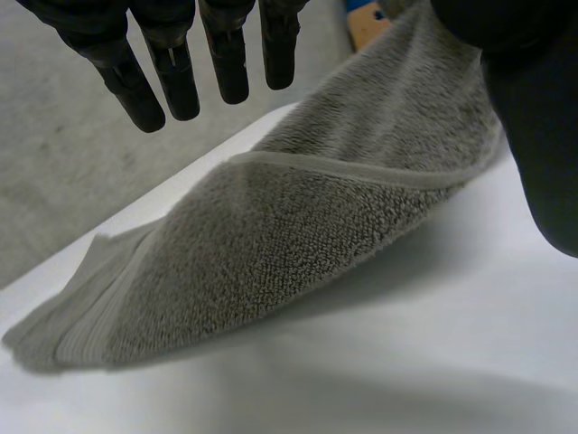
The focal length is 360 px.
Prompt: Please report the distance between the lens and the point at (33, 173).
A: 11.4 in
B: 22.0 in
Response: B

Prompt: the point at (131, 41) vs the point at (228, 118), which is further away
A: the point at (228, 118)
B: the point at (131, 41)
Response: A

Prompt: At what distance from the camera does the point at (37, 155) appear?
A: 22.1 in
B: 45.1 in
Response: A

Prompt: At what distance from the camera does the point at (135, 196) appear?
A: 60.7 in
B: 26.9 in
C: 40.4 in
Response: B

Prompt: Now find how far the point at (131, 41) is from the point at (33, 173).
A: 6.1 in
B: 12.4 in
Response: B

